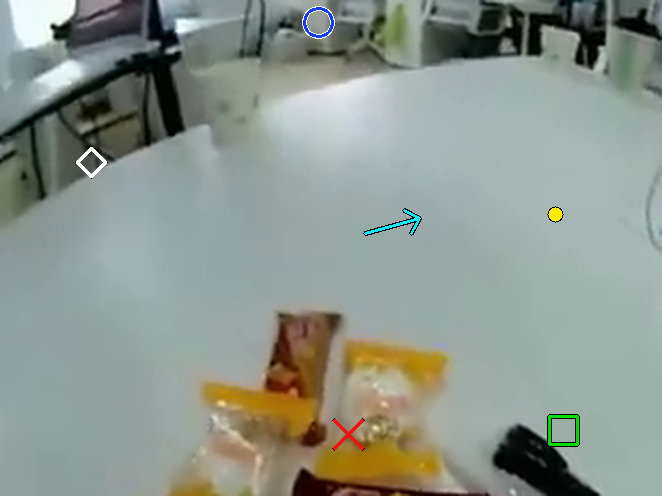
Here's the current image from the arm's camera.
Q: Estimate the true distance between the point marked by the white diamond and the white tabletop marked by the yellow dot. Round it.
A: 276 cm
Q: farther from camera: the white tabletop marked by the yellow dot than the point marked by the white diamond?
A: nope
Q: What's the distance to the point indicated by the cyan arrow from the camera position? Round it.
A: 33 cm
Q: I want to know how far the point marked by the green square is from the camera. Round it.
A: 18 cm
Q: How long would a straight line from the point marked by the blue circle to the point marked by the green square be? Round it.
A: 462 cm
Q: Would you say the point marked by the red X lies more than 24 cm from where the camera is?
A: nope
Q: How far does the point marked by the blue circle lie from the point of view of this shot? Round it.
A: 415 cm
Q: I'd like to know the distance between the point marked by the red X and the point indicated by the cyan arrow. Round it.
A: 19 cm
